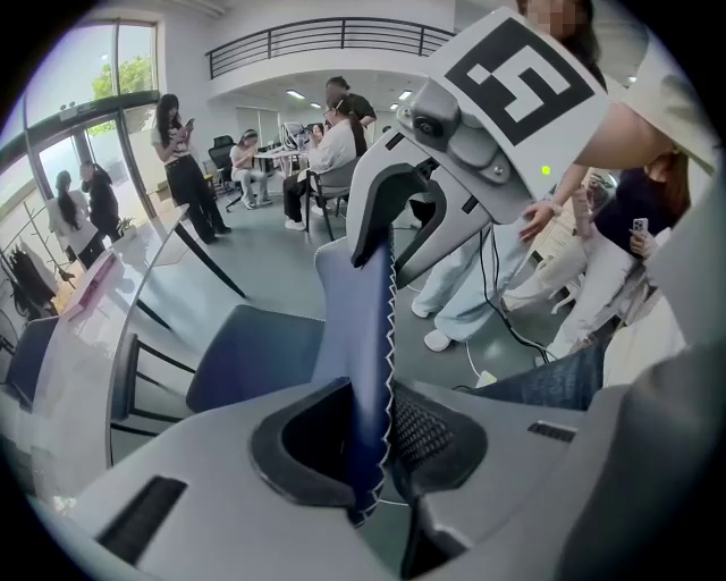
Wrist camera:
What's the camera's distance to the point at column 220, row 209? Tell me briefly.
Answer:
The point at column 220, row 209 sits about 2.223 meters away.
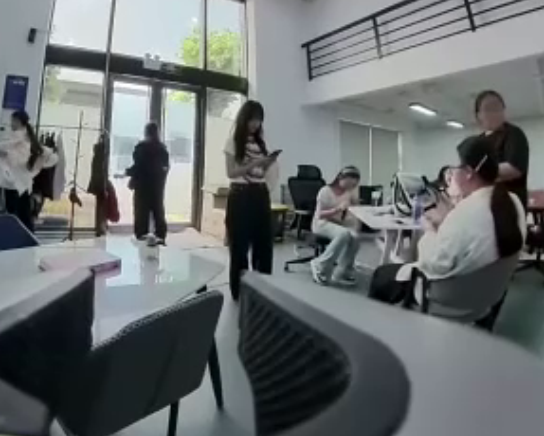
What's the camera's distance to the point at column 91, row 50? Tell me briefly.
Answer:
The point at column 91, row 50 sits about 2.925 meters away.
